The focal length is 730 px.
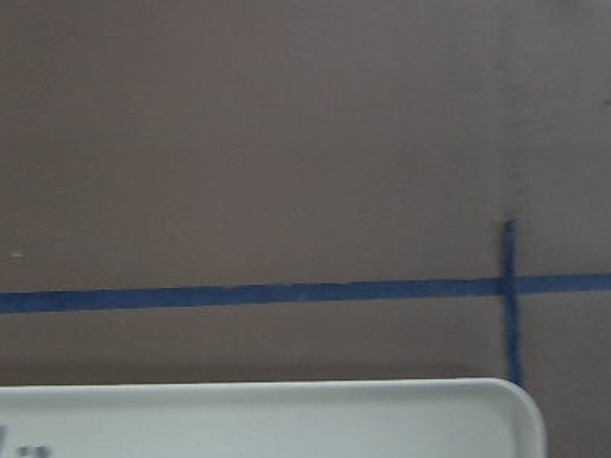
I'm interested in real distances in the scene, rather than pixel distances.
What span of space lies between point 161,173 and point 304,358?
0.125 meters

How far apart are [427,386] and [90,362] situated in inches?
7.12

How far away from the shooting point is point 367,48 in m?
0.429

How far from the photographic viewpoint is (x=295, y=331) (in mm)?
399

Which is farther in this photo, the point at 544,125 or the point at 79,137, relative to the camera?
the point at 544,125

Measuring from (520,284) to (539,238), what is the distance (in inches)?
1.20

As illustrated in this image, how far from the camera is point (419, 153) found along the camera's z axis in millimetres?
432

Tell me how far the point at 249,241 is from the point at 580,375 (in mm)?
211

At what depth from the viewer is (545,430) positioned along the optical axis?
17.25 inches

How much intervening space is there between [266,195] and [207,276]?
0.181 feet

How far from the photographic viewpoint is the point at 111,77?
382mm

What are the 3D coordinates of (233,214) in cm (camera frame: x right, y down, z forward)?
(-3.9, -0.8, 39.5)

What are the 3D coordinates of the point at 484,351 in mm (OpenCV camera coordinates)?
(101, 69, 431)

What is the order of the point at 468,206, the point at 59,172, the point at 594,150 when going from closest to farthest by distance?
1. the point at 59,172
2. the point at 468,206
3. the point at 594,150

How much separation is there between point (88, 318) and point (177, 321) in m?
0.045

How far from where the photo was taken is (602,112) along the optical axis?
1.550ft

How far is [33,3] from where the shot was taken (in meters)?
0.373

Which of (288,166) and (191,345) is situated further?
(288,166)

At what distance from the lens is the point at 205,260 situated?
388 millimetres

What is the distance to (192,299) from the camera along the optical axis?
38.4cm

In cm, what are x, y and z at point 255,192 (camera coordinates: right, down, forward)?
(-2.7, -2.0, 40.0)

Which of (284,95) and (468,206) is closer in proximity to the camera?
(284,95)

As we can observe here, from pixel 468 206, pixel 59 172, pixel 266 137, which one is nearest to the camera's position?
pixel 59 172
